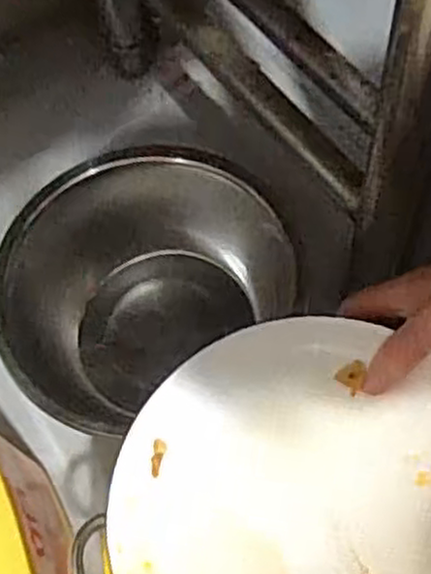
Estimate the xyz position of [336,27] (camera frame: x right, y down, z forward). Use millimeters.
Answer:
(130, -269, 852)

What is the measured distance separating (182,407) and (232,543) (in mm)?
87

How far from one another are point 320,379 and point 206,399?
0.07 metres

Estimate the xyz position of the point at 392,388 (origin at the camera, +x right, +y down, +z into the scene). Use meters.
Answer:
(0.108, 0.063, 0.451)

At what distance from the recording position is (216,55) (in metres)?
0.64

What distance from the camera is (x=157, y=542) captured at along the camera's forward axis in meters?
0.42

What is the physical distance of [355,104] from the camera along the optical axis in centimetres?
61.1

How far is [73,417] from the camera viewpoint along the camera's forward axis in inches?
23.10

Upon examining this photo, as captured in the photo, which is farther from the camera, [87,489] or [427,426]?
[87,489]

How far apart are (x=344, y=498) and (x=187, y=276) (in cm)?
35.5

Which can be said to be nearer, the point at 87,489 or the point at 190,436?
the point at 190,436

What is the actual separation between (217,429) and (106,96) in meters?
0.52

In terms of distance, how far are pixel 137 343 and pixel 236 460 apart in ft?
0.98

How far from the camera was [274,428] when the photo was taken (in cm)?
45.6

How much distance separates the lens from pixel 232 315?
741mm

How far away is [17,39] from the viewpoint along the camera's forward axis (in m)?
0.85

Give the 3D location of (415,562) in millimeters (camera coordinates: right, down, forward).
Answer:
(117, 161, 416)

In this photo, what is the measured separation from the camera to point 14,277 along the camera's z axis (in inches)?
25.23

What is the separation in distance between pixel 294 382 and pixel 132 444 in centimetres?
10.7

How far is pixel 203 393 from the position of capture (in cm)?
45.7

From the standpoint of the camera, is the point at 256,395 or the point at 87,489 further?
the point at 87,489
